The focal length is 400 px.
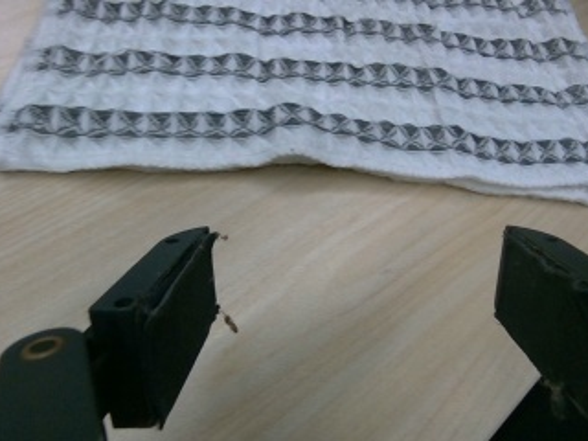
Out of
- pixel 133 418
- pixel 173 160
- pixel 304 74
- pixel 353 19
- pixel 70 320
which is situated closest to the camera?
pixel 133 418

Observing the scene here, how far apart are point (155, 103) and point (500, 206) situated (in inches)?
5.69

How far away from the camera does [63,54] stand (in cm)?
17.7

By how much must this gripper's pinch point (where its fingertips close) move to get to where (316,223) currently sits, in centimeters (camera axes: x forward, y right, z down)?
(3.3, -1.0, -0.7)

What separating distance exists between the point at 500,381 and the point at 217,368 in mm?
88

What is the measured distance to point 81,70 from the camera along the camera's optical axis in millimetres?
173

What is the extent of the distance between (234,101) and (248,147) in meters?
0.025

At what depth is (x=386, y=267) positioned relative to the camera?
138mm

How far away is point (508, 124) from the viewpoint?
171mm

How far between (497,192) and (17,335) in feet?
0.563

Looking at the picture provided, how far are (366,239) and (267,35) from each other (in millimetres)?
110

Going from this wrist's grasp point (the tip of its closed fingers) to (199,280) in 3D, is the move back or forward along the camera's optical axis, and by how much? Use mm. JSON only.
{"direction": "back", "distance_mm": 27}

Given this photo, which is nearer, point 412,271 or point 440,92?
point 412,271

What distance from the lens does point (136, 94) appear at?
165 mm

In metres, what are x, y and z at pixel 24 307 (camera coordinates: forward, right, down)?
(0.123, -0.079, 0.026)

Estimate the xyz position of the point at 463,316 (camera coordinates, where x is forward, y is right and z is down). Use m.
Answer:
(0.131, 0.058, 0.033)

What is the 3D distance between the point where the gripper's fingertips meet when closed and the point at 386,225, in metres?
0.038

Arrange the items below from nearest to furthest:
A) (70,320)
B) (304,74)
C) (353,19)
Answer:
(70,320), (304,74), (353,19)

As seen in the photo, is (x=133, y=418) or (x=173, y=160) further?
(x=173, y=160)

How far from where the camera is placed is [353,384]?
0.118 m

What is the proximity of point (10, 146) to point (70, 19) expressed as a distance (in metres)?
0.076

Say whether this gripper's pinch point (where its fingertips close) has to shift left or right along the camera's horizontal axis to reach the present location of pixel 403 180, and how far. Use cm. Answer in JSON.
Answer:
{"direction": "right", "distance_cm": 2.5}

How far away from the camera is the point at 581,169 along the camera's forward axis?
160 mm

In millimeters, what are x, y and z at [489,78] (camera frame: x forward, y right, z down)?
(184, 94, -69)

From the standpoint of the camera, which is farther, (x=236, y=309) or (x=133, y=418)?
(x=236, y=309)

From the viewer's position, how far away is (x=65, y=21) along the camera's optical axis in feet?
0.621

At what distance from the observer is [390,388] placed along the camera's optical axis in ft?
0.386
